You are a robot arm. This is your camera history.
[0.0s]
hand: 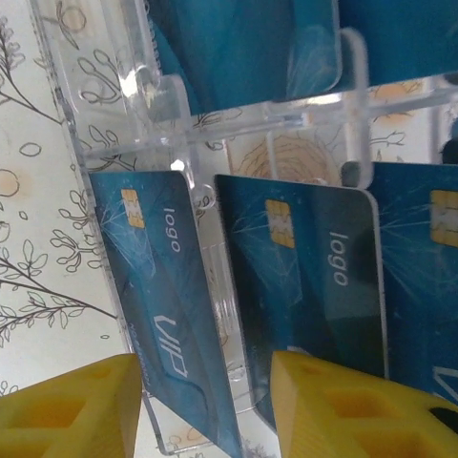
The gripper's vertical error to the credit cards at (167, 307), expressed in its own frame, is 0.5 cm up.
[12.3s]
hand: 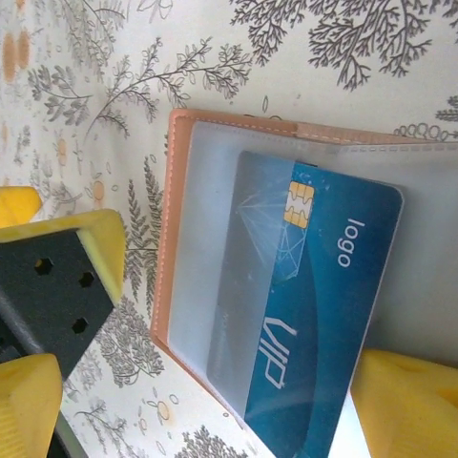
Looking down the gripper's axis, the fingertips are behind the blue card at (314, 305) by 0.7 cm.
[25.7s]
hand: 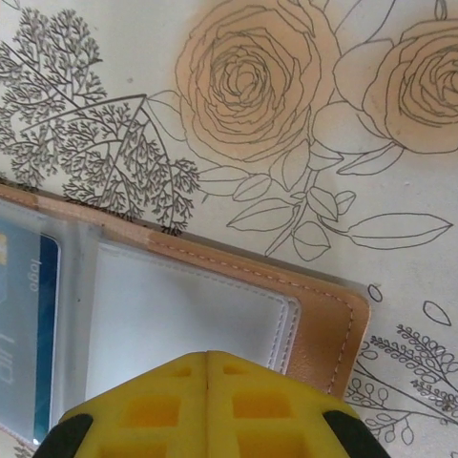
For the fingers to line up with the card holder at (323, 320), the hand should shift 2.9 cm to the right.
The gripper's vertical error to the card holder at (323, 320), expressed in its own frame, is 1.3 cm up.
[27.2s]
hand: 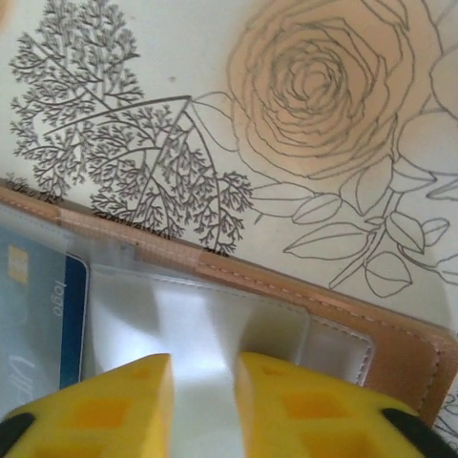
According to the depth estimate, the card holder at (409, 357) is 7.7 cm from the camera.
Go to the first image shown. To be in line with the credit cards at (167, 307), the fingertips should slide 1.1 cm to the left.
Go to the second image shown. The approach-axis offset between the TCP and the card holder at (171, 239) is 6.9 cm.
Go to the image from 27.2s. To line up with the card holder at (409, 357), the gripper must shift right.
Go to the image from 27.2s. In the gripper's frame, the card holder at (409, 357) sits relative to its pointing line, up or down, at 1.5 cm up.
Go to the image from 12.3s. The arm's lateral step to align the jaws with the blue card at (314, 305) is 2.7 cm to the right.
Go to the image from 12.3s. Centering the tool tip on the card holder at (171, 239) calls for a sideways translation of 1.3 cm to the left.
